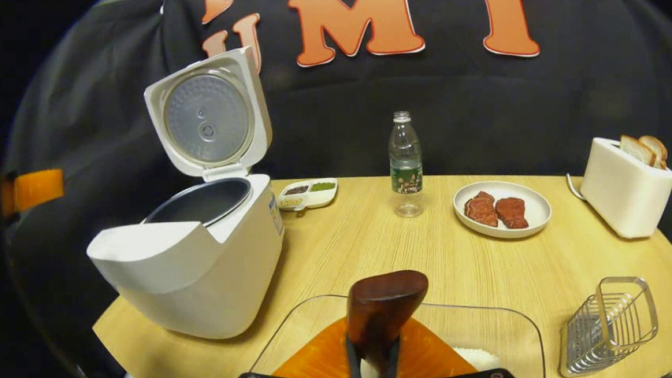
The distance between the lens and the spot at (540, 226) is 31.9 centimetres.
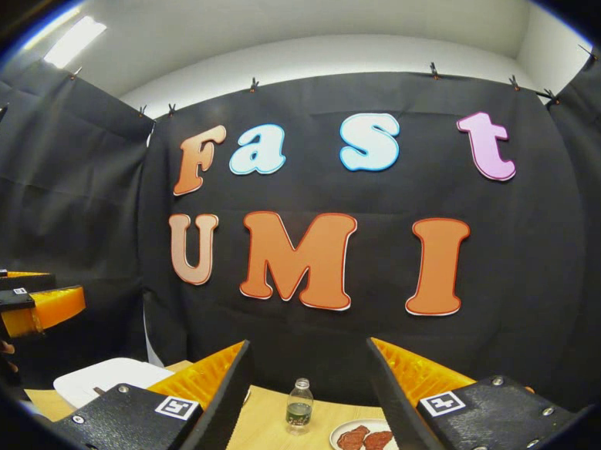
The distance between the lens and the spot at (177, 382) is 8.1 centimetres.
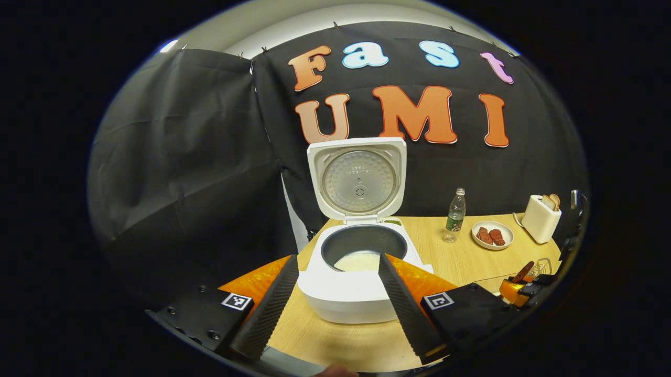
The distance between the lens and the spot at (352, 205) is 47.6 centimetres.
